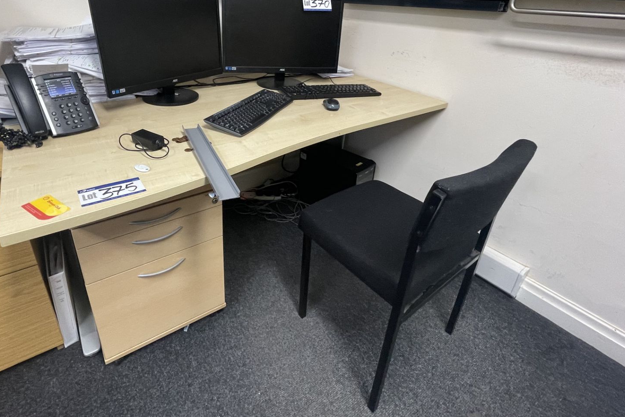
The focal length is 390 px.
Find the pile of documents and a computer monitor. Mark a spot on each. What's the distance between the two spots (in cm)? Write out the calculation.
Pile of documents: at (60, 54), depth ~ 107.5 cm
Computer monitor: at (154, 38), depth ~ 112.8 cm
Offset across the image ~ 25.5 cm
Depth offset = 112.8 - 107.5 = 5.3 cm
Distance = sqrt(offset across the image**2 + depth offset**2) = sqrt(25.5**2 + 5.3**2) = 26.0 cm
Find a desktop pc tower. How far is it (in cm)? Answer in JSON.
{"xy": [330, 171], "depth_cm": 164.7}
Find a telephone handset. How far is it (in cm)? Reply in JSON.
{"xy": [49, 102], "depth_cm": 95.9}
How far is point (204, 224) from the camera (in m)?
1.047
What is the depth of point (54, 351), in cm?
112.1
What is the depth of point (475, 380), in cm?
108.6
